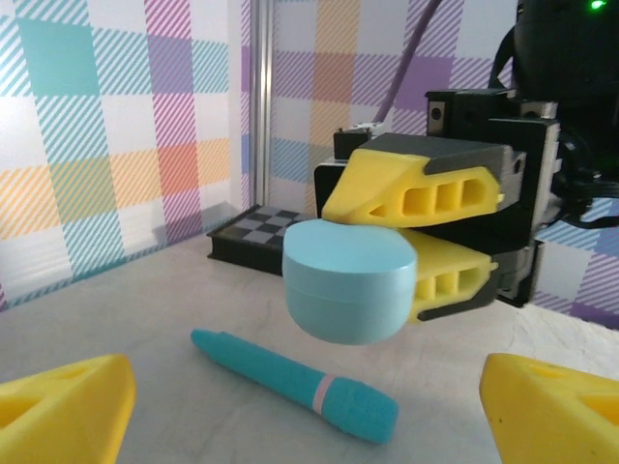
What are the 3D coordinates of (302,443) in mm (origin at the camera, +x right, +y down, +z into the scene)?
(-2, 184, 331)

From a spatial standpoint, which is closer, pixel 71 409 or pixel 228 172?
pixel 71 409

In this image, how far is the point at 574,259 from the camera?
0.591 metres

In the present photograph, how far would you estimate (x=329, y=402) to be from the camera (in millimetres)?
339

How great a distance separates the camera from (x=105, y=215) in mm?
599

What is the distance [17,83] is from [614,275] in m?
0.865

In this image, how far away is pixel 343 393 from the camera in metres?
0.339

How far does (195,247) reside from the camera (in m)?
0.679

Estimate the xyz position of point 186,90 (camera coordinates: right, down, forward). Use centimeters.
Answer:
(-20.9, -25.3, 67.0)

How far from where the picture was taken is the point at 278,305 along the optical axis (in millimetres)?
526

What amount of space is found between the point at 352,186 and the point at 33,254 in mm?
553

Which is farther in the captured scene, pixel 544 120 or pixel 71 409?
pixel 544 120

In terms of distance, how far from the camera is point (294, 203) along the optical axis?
2.847ft

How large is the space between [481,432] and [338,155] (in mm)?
300

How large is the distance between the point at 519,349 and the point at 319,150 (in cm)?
51.2

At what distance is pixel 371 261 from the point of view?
0.347 ft

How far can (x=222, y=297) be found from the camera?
0.536 metres

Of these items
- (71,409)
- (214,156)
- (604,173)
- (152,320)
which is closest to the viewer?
(71,409)

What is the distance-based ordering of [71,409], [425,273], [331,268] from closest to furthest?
[71,409] < [331,268] < [425,273]

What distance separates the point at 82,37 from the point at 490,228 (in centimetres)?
57.5

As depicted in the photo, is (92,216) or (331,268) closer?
(331,268)

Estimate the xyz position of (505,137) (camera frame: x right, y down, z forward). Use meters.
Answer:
(0.084, -0.040, 0.157)

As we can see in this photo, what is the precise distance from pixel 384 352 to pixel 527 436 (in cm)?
39.2
